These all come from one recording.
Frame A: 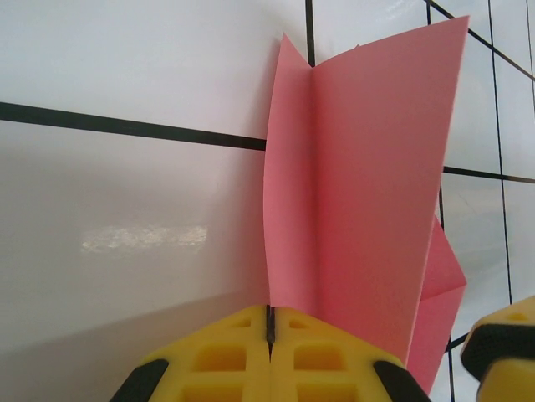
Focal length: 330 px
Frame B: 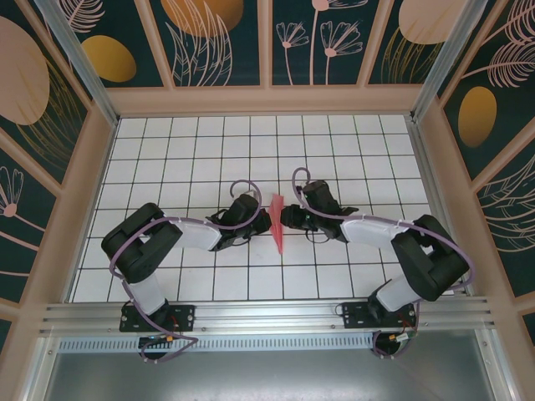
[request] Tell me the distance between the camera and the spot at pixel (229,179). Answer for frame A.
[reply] 10.4 cm
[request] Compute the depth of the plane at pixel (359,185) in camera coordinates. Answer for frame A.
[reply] 11.0 cm
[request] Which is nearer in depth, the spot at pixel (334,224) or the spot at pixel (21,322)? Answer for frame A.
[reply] The spot at pixel (21,322)
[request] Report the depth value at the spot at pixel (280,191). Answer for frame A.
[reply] 11.5 cm
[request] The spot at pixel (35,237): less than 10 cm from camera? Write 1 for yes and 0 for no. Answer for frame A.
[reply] 1
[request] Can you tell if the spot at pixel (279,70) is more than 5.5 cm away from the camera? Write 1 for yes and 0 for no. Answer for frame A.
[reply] 1
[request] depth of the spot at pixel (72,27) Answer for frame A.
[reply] 8.0 cm
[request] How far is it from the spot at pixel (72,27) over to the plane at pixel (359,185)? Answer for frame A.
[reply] 9.2 cm
